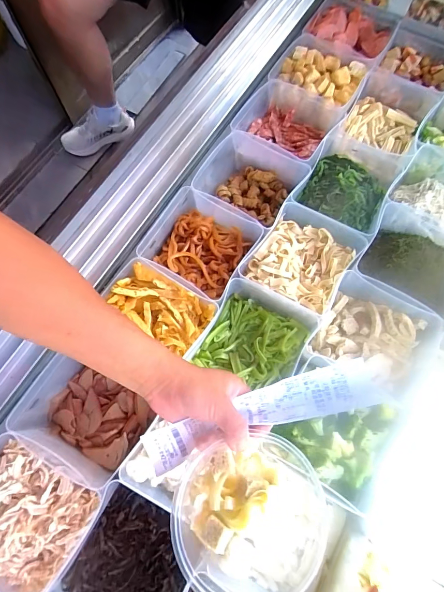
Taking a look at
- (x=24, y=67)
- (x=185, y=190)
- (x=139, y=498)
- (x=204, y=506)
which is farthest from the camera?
(x=24, y=67)

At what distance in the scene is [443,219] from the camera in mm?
620

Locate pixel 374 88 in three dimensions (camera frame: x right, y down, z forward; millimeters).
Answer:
(332, -451, 733)

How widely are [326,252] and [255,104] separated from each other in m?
0.373

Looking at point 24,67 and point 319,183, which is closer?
point 319,183

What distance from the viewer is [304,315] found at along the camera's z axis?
60.8cm

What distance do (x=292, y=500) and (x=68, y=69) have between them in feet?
4.312

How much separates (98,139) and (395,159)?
1.018 m

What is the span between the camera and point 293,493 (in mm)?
551

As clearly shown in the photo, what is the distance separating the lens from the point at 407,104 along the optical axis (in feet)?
2.433

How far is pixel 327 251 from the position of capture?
61.2cm

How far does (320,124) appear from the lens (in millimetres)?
718

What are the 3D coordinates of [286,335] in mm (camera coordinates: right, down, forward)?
(117, 72, 611)

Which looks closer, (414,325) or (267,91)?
(414,325)

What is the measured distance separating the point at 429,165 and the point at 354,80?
0.237 meters

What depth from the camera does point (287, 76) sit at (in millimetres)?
722

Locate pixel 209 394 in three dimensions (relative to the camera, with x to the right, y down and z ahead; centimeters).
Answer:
(-1.3, 10.7, 36.7)

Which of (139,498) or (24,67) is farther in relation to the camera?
(24,67)

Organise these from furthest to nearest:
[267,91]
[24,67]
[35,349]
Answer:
[24,67] → [267,91] → [35,349]

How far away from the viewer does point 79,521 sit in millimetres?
512

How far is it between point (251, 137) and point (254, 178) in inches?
3.15

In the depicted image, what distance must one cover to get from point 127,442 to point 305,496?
0.327 meters

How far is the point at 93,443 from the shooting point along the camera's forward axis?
615 millimetres
